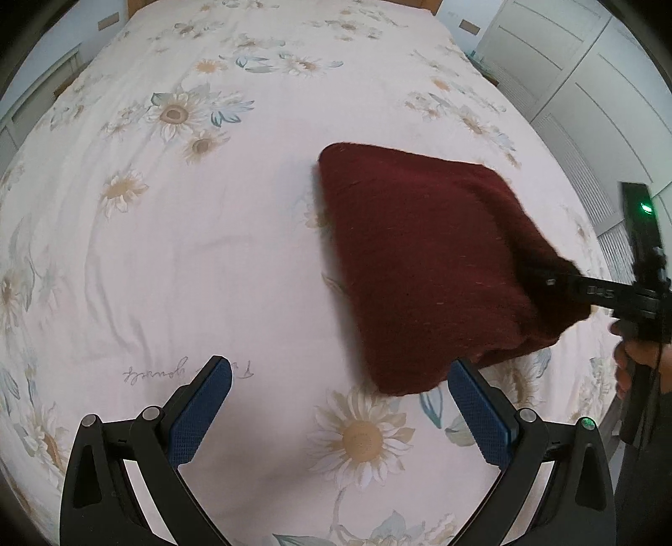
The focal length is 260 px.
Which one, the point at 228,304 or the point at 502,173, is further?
the point at 502,173

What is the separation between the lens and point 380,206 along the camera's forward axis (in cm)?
21.5

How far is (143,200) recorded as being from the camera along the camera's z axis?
8.42 inches

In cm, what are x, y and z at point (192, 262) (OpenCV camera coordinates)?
(-13.8, -2.0, 21.0)

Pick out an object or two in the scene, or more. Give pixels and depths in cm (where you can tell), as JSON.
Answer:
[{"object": "floral bedsheet", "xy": [209, 251], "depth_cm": 21.9}, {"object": "wooden headboard", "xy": [134, 6]}, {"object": "dark red fuzzy knit garment", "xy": [428, 261]}]

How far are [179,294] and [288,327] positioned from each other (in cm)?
10.5

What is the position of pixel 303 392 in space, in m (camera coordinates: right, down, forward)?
(-0.031, 0.090, 0.198)

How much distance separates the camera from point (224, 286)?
0.212m

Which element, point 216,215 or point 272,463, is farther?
point 216,215

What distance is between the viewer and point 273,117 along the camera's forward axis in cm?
29.9

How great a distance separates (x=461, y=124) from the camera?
1.367ft

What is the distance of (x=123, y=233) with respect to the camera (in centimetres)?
19.6

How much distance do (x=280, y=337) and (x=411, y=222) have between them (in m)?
0.148

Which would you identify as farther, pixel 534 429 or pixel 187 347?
pixel 187 347

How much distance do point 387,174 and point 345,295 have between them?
124 millimetres

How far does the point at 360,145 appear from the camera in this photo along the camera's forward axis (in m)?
0.259

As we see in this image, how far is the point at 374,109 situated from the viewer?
0.357 meters

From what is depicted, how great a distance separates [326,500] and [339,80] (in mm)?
616
